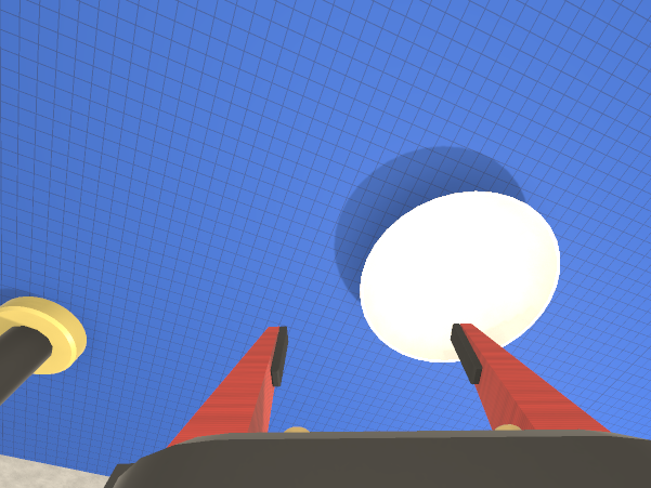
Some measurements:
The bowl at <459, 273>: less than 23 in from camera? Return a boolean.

True

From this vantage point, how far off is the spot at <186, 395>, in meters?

0.412 m

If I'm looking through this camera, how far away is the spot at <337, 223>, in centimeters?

31.9 cm

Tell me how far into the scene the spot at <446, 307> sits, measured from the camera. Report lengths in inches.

14.0 in

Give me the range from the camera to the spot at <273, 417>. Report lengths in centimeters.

42.9 cm

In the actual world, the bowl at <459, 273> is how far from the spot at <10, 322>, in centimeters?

45.1 cm

